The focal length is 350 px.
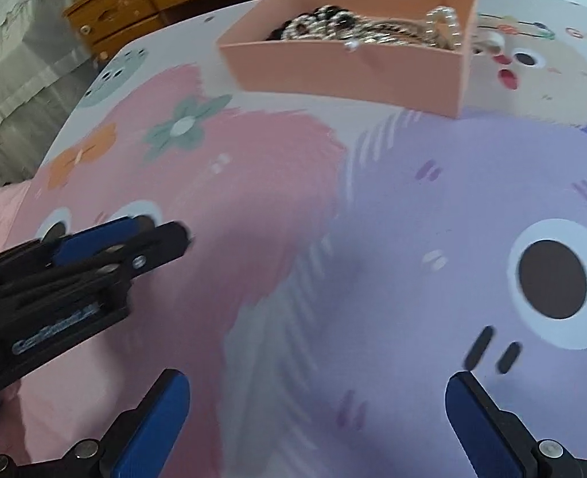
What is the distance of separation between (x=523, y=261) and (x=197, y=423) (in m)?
0.179

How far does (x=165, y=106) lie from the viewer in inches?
11.78

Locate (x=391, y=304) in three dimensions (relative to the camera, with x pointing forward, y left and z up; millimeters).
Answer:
(155, -44, -29)

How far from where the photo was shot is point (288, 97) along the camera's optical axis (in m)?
0.248

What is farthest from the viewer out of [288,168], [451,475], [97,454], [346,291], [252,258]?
[288,168]

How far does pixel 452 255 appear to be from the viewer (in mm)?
157

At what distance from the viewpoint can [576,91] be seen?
183 mm

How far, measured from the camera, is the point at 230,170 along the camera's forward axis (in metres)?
0.226

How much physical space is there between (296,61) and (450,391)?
0.210 metres

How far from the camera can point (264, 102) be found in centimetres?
25.3

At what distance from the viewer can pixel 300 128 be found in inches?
8.92

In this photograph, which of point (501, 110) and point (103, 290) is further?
point (501, 110)

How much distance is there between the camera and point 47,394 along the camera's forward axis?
0.192 meters

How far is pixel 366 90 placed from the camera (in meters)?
0.213

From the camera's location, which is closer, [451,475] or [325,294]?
[451,475]

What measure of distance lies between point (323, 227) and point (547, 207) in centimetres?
12.2

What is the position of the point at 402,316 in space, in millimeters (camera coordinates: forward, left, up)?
(151, -49, -34)

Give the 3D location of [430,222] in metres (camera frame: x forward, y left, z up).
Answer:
(0.168, -0.068, 0.009)

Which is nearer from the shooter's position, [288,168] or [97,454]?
[97,454]

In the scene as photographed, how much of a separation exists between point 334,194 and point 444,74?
0.095 meters

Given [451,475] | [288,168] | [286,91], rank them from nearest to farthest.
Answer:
[451,475] → [288,168] → [286,91]

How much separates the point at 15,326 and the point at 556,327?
212 millimetres

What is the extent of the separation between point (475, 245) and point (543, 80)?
0.161 m
